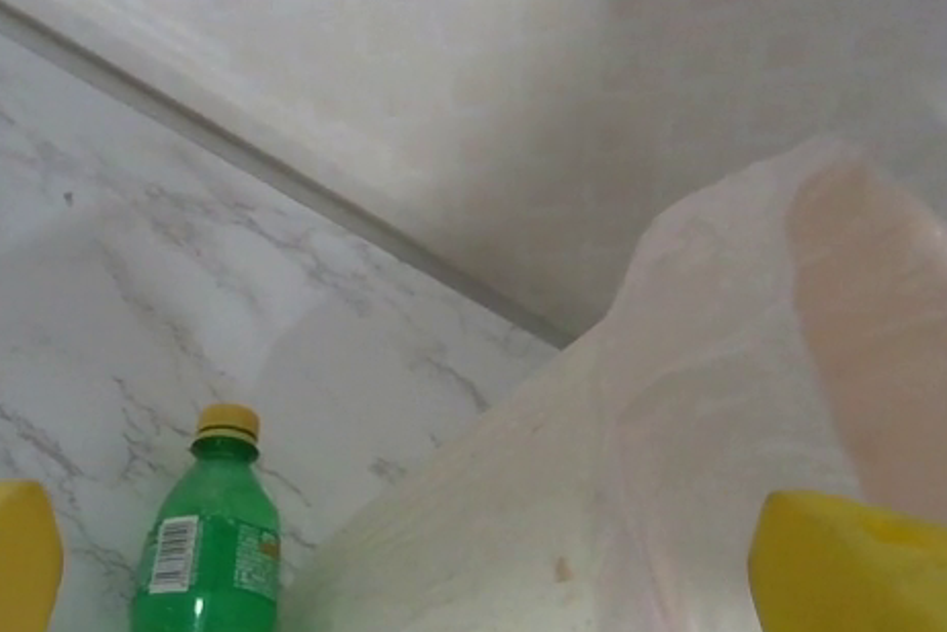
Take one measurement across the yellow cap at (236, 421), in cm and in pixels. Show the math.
Physical size ≈ 2.9 cm
Edges: (198, 417), (260, 424)
Apparent size = √((260 - 198)² + (424 - 417)²) = 62 px
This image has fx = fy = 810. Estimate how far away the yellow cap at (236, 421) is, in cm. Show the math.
Distance = focal length × physical size / apparent size = 810 × 2.9 / 62 = 37.9 cm
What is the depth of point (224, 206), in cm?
51.1
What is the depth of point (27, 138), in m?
0.453
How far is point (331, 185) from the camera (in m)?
0.581
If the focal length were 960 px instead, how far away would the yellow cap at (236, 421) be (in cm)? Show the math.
Distance = focal length × physical size / apparent size = 960 × 2.9 / 62 = 44.9 cm
